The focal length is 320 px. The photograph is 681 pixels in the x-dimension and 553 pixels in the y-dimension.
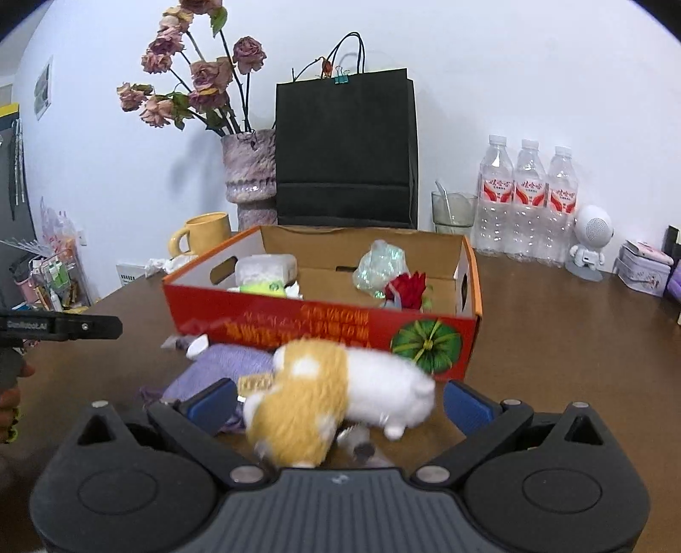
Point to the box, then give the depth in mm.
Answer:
[323,327], 270 mm

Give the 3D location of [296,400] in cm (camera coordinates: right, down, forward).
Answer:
(-2.8, 5.8, 18.9)

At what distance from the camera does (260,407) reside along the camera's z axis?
18.3cm

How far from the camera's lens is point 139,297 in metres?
0.454

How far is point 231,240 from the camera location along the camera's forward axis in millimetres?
437

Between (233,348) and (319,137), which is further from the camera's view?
(319,137)

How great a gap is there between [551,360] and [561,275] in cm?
28.0

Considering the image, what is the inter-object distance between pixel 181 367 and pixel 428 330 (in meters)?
0.245

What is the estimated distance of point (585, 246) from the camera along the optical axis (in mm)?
449

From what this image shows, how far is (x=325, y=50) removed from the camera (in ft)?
1.624

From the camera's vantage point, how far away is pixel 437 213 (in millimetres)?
544

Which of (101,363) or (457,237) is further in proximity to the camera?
(457,237)

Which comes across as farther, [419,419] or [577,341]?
[577,341]

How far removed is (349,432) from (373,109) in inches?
18.47

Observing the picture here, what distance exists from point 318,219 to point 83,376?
459 millimetres

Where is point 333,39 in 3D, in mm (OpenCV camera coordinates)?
(-18, -546, 477)

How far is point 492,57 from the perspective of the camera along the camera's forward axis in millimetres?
395

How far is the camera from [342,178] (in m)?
0.514
